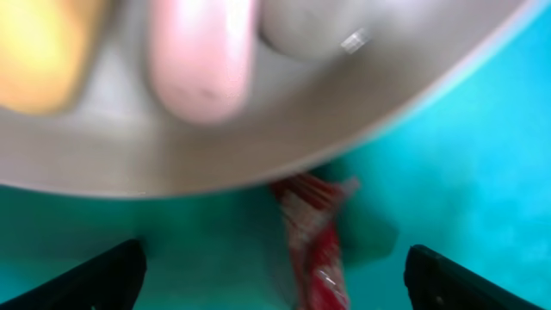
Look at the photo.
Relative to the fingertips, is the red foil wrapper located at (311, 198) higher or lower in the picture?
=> The red foil wrapper located at (311, 198) is higher in the picture.
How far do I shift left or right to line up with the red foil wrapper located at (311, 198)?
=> My estimate is 1.0 centimeters to the right.
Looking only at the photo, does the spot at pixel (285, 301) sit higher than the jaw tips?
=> No.
